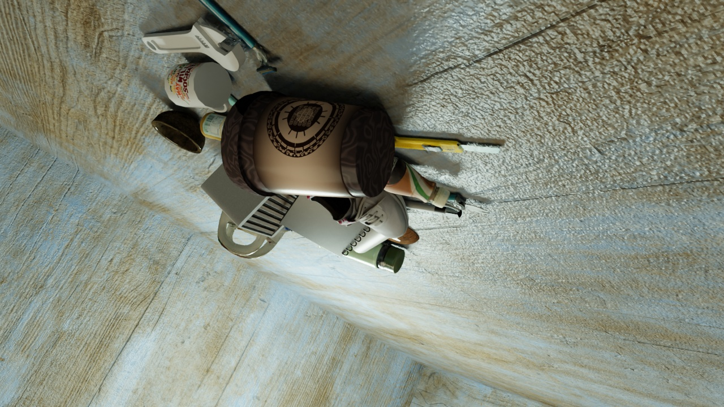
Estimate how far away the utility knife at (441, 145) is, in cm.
77.5
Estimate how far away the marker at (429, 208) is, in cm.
100.0
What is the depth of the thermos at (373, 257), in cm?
136.4
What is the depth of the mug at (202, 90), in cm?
90.0
